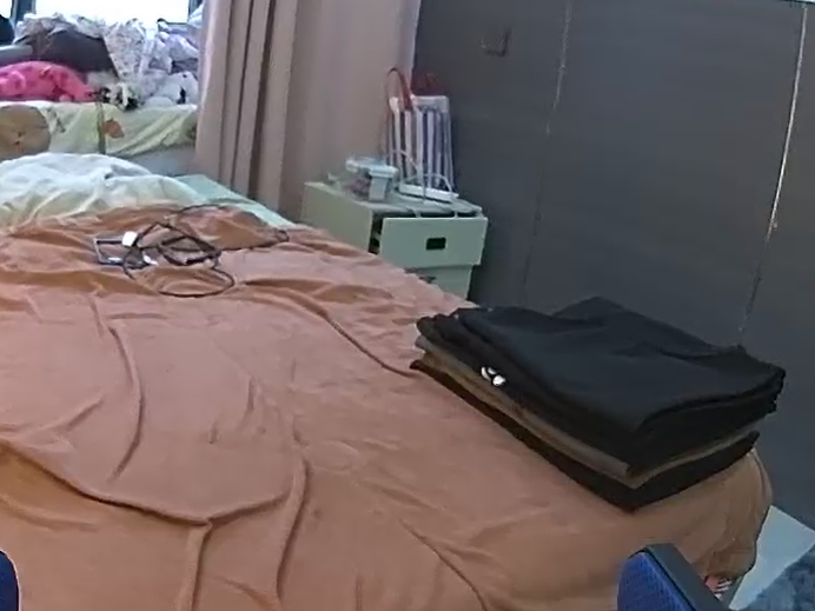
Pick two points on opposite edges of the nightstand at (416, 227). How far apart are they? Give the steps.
Real span: about 53.1 cm
Endpoints: (322, 182), (480, 258)
Apparent span = sqrt((480 - 322)^2 + (258 - 182)^2) = 175 px
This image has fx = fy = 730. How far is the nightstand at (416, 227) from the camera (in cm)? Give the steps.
Depth = focal length * real span / apparent span = 730 * 53.1 / 175 = 221.5 cm
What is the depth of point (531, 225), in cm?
204.4
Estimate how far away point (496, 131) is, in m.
2.110
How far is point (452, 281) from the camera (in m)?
2.183
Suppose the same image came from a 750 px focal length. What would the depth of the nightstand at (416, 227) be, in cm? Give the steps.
Depth = focal length * real span / apparent span = 750 * 53.1 / 175 = 227.6 cm
